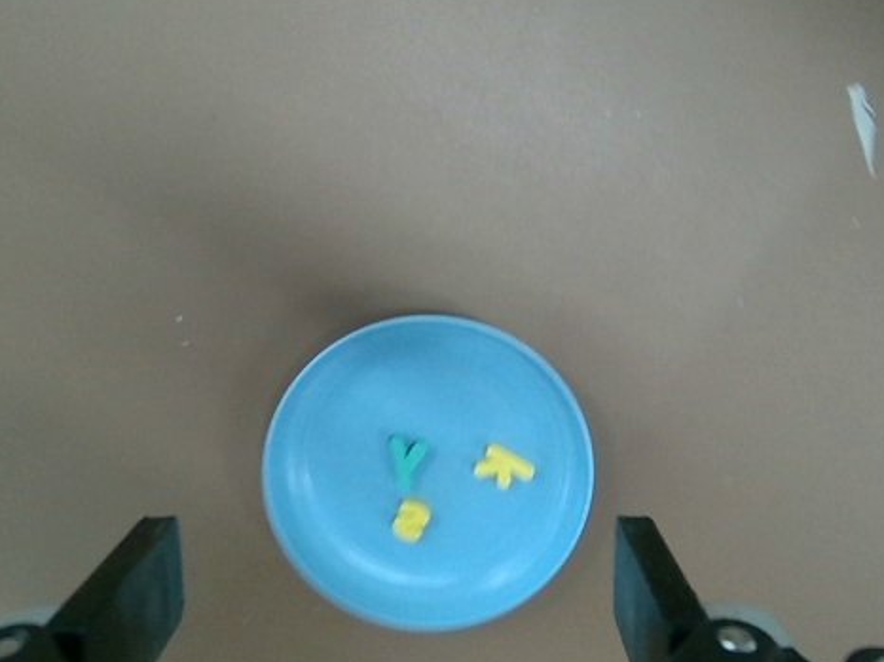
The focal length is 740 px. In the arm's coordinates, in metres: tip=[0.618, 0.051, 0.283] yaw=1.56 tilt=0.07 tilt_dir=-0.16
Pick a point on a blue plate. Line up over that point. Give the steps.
Blue plate: pixel (332, 532)
Where the gripper would land: (433, 283)
Offset right in the image ≈ -0.067 m
Offset up in the image ≈ -0.155 m
Image right, in the arm's axes = (cos(yaw), sin(yaw)) = (cos(1.56), sin(1.56)) = (0.011, 1.000)
Image up, in the arm's axes = (-sin(yaw), cos(yaw)) = (-1.000, 0.011)
Move = offset right × image right + offset up × image up = -0.067 × (0.011, 1.000) + (-0.155) × (-1.000, 0.011) = (0.154, -0.069) m
New position = tip + move = (0.618, 0.051) + (0.154, -0.069) = (0.772, -0.018) m
Length of the move = √(0.154² + (-0.069)²) = 0.169 m
Already lined up (within 0.02 m)? 0.169 ≥ 0.02, so no
